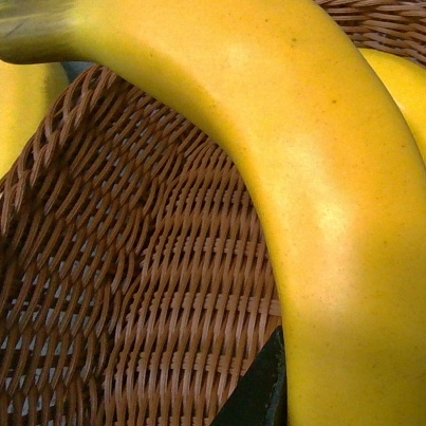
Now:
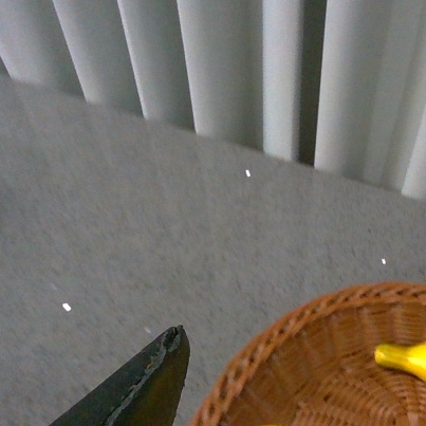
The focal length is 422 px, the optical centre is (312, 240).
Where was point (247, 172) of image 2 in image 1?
out of view
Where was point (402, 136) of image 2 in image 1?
out of view
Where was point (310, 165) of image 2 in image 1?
out of view
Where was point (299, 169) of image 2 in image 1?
out of view
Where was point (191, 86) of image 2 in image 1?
out of view
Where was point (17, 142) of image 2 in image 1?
out of view
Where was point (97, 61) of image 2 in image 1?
out of view
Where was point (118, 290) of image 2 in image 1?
out of view
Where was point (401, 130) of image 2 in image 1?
out of view
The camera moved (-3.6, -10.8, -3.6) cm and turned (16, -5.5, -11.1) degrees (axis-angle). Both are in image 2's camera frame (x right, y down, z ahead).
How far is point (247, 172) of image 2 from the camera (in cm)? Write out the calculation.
Match in image 1: out of view, so can't triangulate
Depth ≈ 51.0 cm
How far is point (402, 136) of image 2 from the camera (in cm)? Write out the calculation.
Match in image 1: out of view, so can't triangulate
Depth ≈ 49.1 cm
